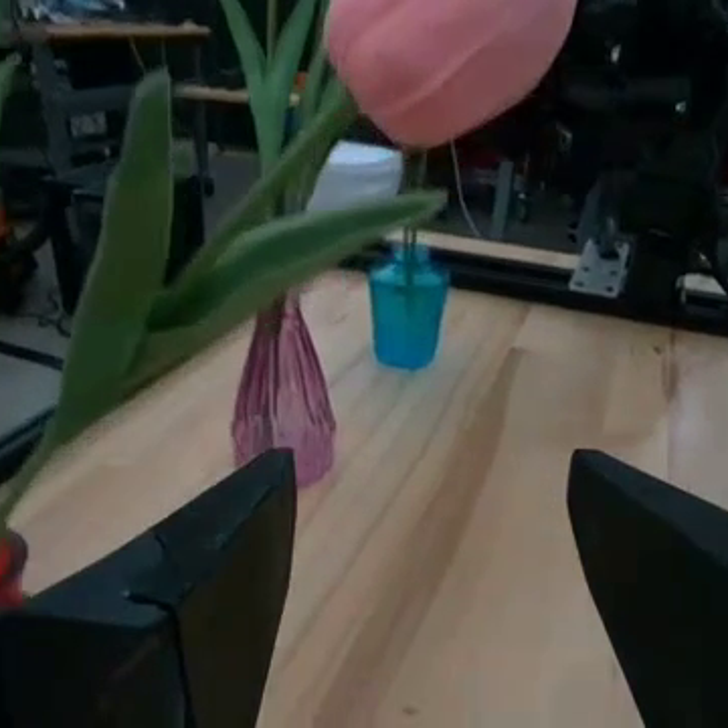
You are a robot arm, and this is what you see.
Relative move from jaws to the pink tulip?
A: 0.000 meters left / 0.067 meters down / 0.027 meters forward
B: 0.000 meters left / 0.067 meters up / 0.027 meters forward
Answer: B: 0.000 meters left / 0.067 meters up / 0.027 meters forward
